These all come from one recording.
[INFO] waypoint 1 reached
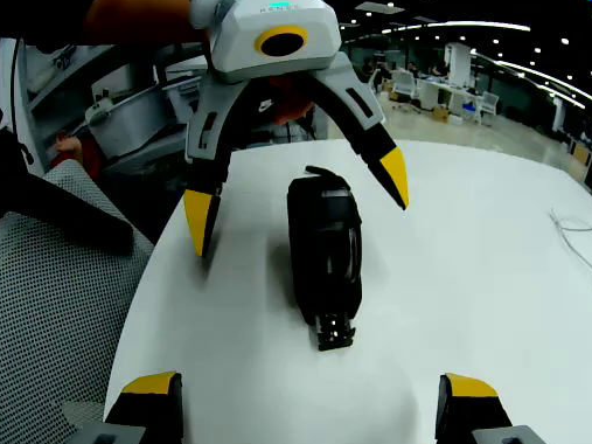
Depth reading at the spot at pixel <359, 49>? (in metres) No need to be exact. About 3.88 metres.
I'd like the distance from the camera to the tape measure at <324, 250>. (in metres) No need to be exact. About 0.14 metres.
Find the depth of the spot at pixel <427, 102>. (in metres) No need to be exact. About 3.43 metres.
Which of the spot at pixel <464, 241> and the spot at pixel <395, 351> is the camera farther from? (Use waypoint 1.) The spot at pixel <464, 241>.
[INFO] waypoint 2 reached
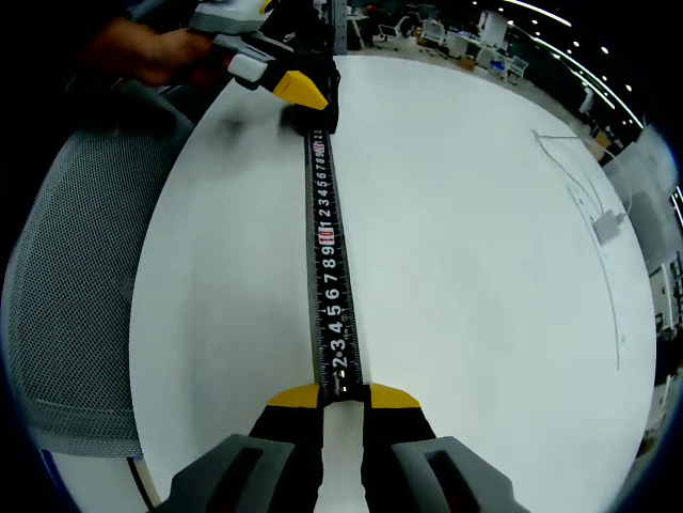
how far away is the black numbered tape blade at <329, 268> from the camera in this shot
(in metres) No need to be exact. About 0.13 metres.
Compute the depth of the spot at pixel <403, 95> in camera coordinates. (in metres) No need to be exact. About 0.23 metres.
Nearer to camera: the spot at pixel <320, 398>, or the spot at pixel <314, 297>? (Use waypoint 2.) The spot at pixel <320, 398>.
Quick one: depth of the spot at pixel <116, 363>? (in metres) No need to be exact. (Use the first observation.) About 0.14 metres.
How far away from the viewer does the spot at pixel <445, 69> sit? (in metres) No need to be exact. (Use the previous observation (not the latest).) About 3.55 metres.
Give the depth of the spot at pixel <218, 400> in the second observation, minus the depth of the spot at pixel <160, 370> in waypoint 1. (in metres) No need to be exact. -0.02 metres.
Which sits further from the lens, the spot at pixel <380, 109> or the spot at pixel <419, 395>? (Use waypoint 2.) The spot at pixel <380, 109>.
